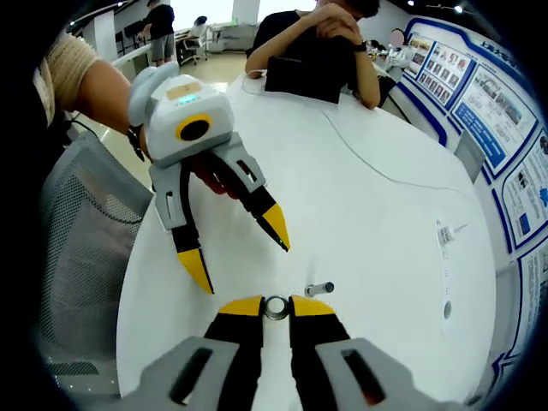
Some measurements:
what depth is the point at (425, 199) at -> 33 centimeters
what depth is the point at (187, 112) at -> 9 centimeters
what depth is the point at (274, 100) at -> 41 centimeters
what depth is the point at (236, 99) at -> 39 centimeters
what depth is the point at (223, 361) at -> 4 centimeters
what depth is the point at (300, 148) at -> 33 centimeters
